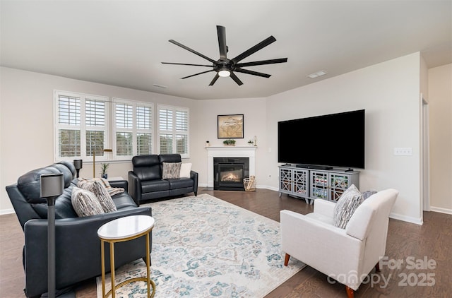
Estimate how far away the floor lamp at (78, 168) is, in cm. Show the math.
Endpoints: (78, 159), (78, 177)
Actual size ≈ 36.1 cm
Size in the image = 177 - 159 = 18 px
Focal length ≈ 190 px
Distance = focal length × actual size / size in the image = 190 × 36.1 / 18 = 381.1 cm
